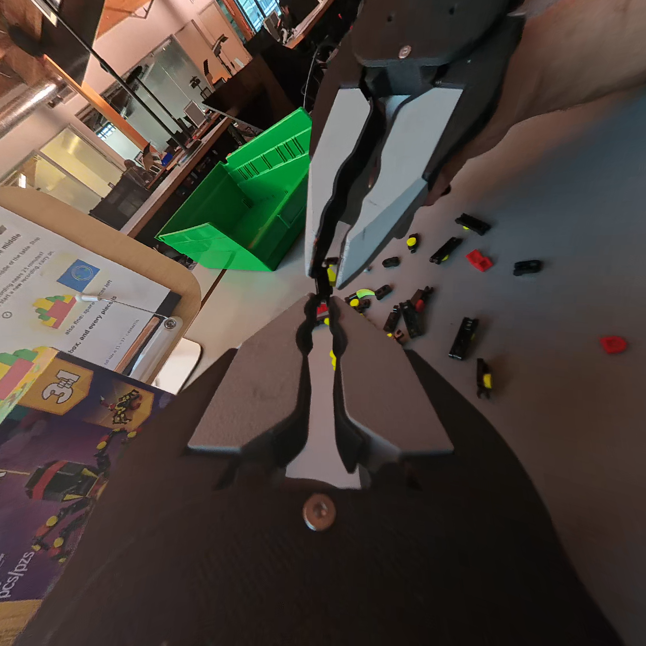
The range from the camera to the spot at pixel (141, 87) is 4.967 m.
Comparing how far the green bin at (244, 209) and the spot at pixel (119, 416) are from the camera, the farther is the green bin at (244, 209).
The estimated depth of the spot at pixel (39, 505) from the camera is 0.182 m.
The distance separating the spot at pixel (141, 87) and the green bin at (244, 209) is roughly 6.745 m.
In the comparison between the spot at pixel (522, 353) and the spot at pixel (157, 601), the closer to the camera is the spot at pixel (157, 601).
